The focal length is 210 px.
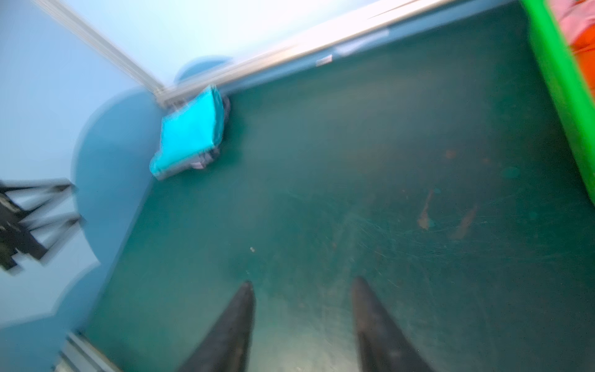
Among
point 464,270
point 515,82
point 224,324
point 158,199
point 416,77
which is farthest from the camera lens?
point 158,199

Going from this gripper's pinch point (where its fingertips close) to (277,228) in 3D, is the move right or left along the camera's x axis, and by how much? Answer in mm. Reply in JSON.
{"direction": "left", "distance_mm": 38}

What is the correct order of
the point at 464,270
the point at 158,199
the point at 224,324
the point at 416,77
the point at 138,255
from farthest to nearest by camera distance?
1. the point at 158,199
2. the point at 138,255
3. the point at 416,77
4. the point at 464,270
5. the point at 224,324

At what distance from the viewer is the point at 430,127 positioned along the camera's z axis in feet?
1.140

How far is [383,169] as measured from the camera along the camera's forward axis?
35.4 centimetres

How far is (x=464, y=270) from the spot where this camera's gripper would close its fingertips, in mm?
267

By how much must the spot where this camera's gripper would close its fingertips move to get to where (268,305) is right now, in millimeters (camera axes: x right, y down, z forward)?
(-47, 151, 250)

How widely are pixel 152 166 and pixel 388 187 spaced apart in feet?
2.083

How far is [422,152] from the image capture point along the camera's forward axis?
336 mm

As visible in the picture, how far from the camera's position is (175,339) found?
0.401 m

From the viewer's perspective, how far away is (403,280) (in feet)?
0.910

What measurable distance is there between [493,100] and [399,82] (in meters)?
0.152

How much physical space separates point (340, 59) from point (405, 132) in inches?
10.47

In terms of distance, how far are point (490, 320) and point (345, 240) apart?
17.9 cm

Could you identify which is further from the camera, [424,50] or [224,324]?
[424,50]

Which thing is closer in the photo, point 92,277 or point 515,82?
point 515,82

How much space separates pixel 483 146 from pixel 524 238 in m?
0.123

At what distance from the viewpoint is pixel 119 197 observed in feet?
2.110

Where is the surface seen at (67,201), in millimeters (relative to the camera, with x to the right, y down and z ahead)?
(-610, 65, 551)

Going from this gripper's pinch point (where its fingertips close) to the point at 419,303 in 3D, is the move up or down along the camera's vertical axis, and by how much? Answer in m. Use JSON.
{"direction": "down", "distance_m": 0.099}

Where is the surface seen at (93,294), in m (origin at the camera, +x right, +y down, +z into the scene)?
(-0.572, 0.312, 0.582)

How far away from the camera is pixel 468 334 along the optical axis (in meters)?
0.231

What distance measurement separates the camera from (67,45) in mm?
564

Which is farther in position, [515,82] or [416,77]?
[416,77]

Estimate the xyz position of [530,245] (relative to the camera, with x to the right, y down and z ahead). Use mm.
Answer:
(266, 75, 238)

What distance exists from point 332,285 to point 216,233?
0.284m

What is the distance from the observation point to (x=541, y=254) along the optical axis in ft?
0.758
